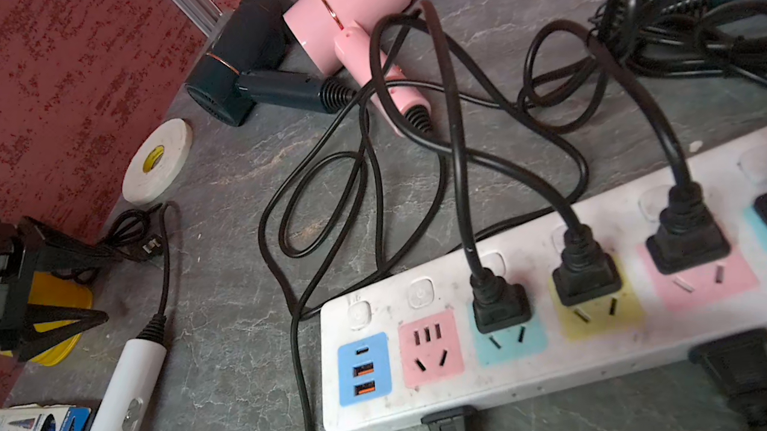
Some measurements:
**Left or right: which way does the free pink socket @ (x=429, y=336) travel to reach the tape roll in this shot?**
left

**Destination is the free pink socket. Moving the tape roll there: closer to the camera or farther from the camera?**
closer

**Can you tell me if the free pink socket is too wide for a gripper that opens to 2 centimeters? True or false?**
true

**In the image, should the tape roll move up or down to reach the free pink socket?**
down

